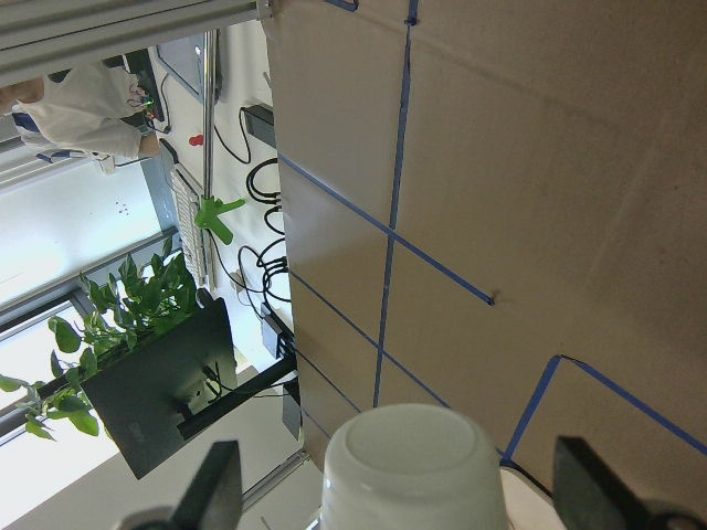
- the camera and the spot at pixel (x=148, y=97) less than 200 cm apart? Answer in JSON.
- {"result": true}
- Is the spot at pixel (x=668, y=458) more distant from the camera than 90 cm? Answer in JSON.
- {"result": false}
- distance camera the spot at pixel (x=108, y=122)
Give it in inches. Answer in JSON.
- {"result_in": 60.4}
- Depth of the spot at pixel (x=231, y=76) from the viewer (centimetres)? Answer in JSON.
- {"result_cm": 90.5}
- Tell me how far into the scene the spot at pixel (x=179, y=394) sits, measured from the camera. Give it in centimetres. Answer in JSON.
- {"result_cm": 116.8}
